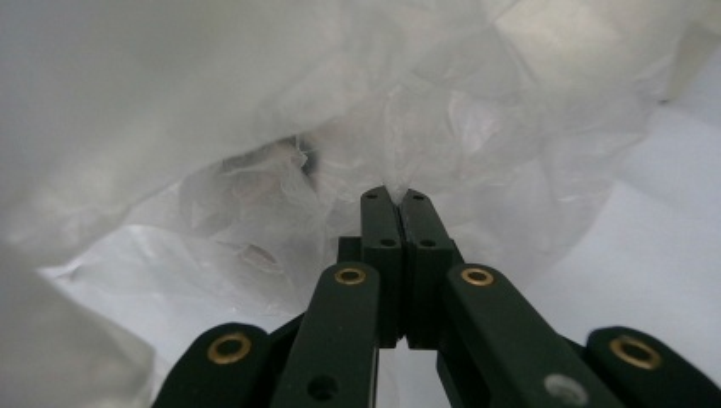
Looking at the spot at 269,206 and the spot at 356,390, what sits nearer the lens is the spot at 356,390.
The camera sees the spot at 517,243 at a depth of 166 millimetres.
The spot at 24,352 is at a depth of 170 millimetres.
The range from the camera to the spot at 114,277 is 182 millimetres.
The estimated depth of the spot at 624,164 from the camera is 179 millimetres.
